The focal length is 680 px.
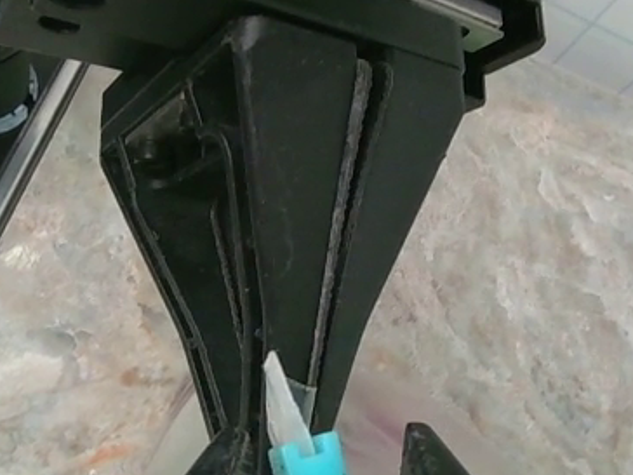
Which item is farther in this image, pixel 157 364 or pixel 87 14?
pixel 157 364

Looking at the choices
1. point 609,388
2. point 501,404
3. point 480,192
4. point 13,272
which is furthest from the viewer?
point 480,192

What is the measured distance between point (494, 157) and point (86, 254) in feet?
1.096

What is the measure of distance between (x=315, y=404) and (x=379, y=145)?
0.044m

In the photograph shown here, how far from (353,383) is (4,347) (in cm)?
20.4

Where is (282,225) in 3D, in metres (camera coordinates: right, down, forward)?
(-0.005, -0.002, 0.103)

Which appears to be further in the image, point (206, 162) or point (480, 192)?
point (480, 192)

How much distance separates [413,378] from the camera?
1.461 ft

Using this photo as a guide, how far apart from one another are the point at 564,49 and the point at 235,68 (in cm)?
67.6

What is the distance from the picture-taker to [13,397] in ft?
1.168

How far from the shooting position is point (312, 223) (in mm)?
105

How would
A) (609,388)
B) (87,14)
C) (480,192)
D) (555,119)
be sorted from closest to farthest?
(87,14), (609,388), (480,192), (555,119)

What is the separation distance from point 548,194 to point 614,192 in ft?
0.247

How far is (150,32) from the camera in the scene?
0.102 meters

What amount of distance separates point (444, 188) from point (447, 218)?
0.026 meters

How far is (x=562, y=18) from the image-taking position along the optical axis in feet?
2.169

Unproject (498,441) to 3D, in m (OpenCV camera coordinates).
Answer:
(0.118, 0.132, 0.448)

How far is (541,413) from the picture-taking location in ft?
1.538

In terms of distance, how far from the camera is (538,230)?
542 millimetres

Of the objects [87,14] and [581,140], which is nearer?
[87,14]

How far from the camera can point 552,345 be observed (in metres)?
0.497

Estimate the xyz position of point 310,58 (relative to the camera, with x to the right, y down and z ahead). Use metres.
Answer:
(-0.001, -0.027, 0.101)

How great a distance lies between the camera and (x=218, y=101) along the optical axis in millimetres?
104
